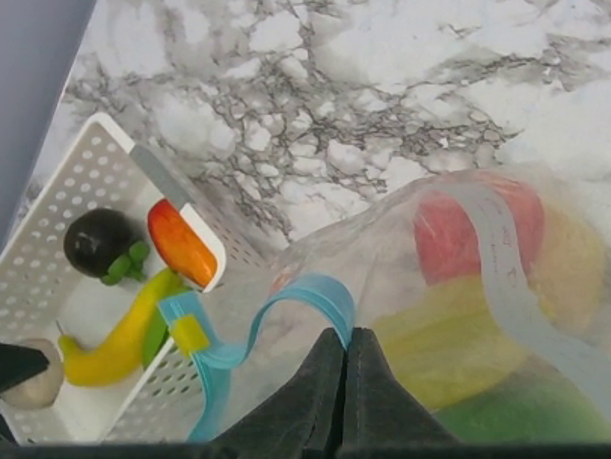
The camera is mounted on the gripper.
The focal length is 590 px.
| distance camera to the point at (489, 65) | 426 mm |
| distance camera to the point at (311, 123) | 504 mm |
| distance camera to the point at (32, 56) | 717 mm |
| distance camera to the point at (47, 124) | 746 mm |
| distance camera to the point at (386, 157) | 457 mm |
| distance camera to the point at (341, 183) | 475 mm |
